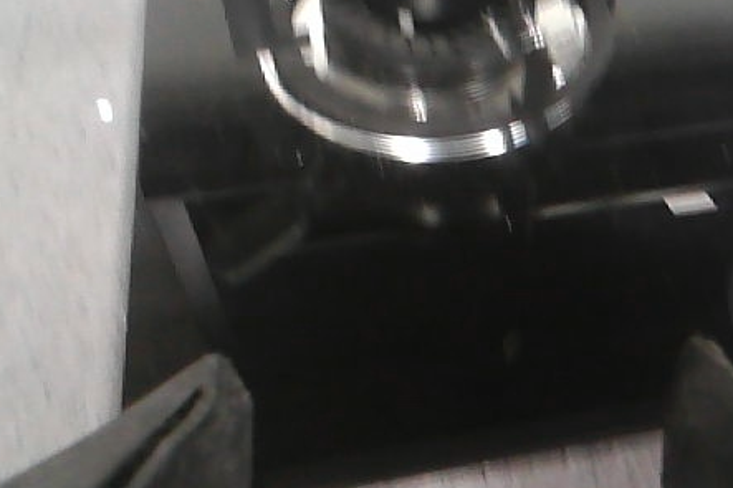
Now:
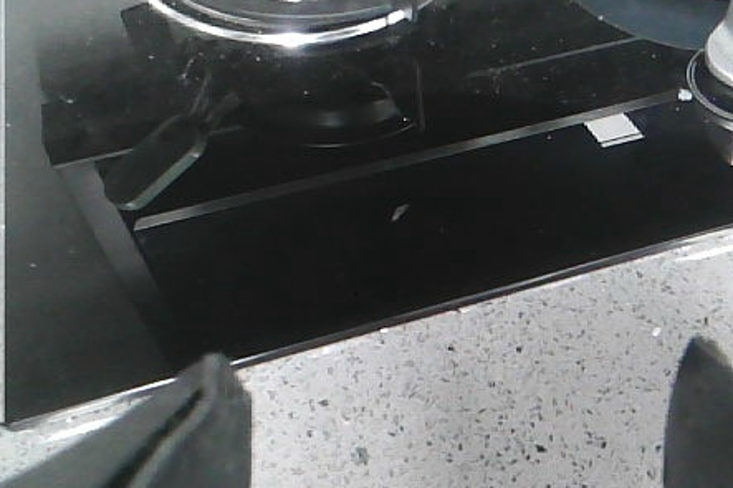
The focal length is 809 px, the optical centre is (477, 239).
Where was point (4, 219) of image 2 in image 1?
[127, 314]
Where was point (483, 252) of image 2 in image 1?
[596, 401]
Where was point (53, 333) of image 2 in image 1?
hidden
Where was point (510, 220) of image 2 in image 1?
[624, 369]
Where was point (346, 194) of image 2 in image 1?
[460, 321]
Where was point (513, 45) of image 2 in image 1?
[634, 174]
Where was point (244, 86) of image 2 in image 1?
[365, 194]
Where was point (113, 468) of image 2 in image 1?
on the gripper
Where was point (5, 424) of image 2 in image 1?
out of view
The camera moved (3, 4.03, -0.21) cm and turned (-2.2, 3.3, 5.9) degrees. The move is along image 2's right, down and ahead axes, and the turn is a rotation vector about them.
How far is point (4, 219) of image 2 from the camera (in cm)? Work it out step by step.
In image 1: (127, 314)
Lens distortion: small
Corrected for the turn = (127, 314) rotated by (2.2, -3.3, -5.9) degrees = (80, 323)
Shift in y = 323 - 219 = 104 px
Pixels from centre = 323 - 239 = 84 px
Depth = (focal length * move down - pixels from centre * move ahead) / shift = (809 * 4.03 - 84 * (-0.21)) / 104 = (3260.27 - (-17.64)) / 104 = 3277.91 / 104 = 31.5 cm
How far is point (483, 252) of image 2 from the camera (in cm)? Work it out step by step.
In image 1: (596, 401)
Lens distortion: small
Corrected for the turn = (596, 401) rotated by (2.2, -3.3, -5.9) degrees = (562, 357)
Shift in y = 357 - 252 = 105 px
Pixels from centre = 357 - 239 = 118 px
Depth = (focal length * move down - pixels from centre * move ahead) / shift = (809 * 4.03 - 118 * (-0.21)) / 105 = (3260.27 - (-24.78)) / 105 = 3285.05 / 105 = 31.3 cm
